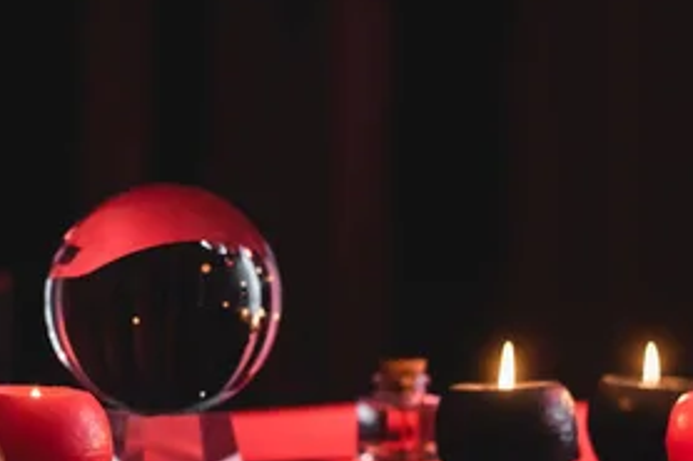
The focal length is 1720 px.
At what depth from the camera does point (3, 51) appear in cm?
326

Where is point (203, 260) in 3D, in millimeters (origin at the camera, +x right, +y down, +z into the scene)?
(-90, 19, 1082)

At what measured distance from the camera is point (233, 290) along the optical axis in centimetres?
109

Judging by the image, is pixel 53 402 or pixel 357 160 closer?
pixel 53 402

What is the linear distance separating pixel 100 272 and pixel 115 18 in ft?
7.55

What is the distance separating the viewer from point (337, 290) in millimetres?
3171

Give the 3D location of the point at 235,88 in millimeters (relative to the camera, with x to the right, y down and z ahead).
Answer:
(-211, -269, 3283)

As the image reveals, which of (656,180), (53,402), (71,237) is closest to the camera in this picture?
(53,402)

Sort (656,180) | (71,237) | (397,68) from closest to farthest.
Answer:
1. (71,237)
2. (656,180)
3. (397,68)

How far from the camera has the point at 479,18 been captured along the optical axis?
113 inches

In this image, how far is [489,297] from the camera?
9.38 feet

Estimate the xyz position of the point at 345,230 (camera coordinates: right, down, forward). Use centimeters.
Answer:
(0, 0, 316)

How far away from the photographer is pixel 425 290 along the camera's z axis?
3.06 metres

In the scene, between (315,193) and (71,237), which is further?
(315,193)

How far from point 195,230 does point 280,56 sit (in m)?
2.17

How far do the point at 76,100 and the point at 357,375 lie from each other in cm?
76

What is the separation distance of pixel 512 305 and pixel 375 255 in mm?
429

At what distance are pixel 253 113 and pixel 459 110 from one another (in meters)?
0.49

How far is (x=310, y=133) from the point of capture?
10.5 ft

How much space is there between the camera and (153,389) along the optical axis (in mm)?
1088

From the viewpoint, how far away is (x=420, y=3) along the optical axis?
305cm

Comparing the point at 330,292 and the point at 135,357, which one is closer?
the point at 135,357

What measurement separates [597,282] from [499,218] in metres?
0.25
